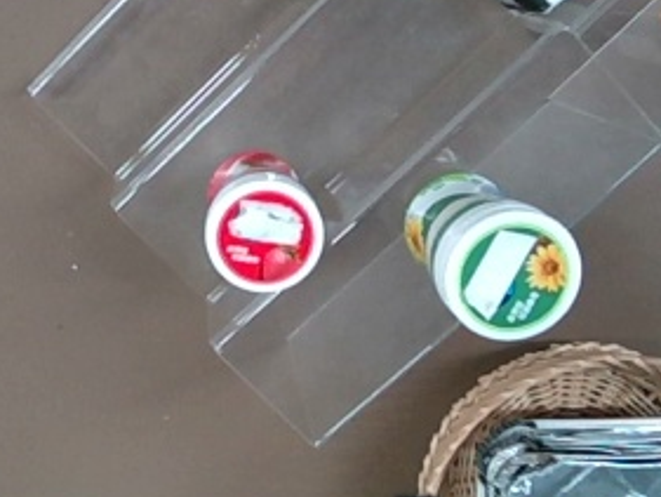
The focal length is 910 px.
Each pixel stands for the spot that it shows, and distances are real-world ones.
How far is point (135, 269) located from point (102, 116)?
0.10m

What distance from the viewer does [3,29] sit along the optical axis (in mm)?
537

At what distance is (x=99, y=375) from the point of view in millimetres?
611

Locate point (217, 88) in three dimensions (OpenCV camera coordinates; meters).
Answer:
(-0.070, -0.099, 0.553)

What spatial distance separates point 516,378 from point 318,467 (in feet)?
0.50

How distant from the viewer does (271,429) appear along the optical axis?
63.9 centimetres

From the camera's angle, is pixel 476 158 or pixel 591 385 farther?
pixel 591 385

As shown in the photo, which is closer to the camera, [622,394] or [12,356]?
[12,356]

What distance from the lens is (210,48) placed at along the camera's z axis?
0.56 m

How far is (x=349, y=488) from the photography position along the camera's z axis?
2.165 feet

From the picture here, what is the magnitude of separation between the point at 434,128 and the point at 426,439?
25.7 cm

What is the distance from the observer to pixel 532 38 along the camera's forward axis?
1.562 feet

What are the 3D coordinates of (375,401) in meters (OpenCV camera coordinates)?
(0.028, 0.104, 0.643)

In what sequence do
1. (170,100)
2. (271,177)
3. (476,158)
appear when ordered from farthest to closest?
(170,100) > (476,158) > (271,177)

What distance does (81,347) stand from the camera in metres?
0.60

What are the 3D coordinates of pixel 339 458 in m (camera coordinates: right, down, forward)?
(0.004, 0.146, 0.652)

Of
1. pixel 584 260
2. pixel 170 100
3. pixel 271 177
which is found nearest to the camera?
pixel 271 177

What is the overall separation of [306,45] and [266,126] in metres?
0.05

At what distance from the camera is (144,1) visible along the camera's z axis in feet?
1.78

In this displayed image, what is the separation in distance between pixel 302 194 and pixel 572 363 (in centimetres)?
25.2

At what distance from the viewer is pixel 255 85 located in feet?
1.59

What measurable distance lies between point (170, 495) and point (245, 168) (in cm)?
29.2
